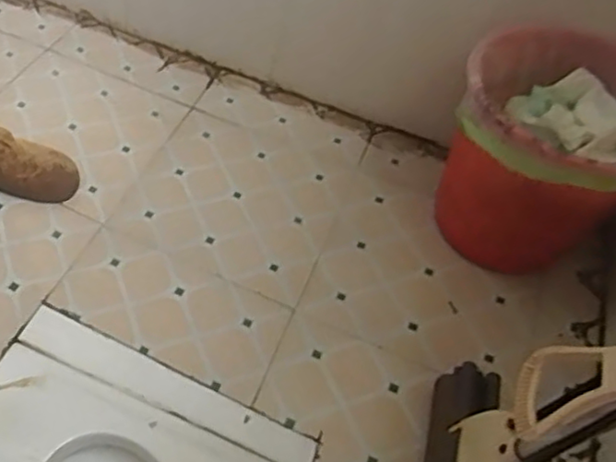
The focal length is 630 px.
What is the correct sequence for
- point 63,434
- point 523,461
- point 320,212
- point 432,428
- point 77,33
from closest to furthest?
point 523,461 < point 63,434 < point 432,428 < point 320,212 < point 77,33

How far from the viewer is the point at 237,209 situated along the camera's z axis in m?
0.95

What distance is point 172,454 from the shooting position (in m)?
0.70

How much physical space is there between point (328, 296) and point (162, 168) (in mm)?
332

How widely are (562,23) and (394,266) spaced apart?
38.8 centimetres

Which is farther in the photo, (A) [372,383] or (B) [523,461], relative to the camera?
(A) [372,383]

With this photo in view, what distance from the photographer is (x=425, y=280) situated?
93.0 cm

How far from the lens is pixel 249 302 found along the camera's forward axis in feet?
2.78

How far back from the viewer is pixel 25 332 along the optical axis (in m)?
0.74

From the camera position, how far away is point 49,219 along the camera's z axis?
860mm

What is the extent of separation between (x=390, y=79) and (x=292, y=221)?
34.7 centimetres

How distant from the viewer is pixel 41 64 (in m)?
1.05

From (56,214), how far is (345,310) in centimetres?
43.1

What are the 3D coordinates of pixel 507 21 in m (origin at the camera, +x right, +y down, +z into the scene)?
(0.271, -0.298, 0.954)

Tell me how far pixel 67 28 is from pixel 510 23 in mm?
760

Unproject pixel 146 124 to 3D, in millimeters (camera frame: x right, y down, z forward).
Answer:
(-278, -181, 1028)

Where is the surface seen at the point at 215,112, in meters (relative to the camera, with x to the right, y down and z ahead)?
(-0.167, -0.205, 1.075)

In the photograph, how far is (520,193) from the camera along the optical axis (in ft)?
2.83

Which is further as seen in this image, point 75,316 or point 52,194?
point 52,194

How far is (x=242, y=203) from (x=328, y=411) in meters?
0.34

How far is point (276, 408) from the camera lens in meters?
0.76

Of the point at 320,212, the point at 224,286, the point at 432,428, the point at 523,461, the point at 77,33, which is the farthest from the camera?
the point at 77,33
